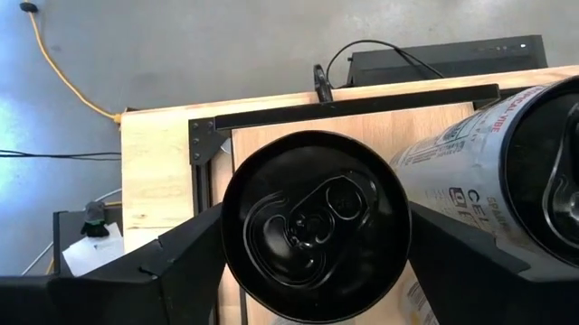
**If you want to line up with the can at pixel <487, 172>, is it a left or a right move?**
Right

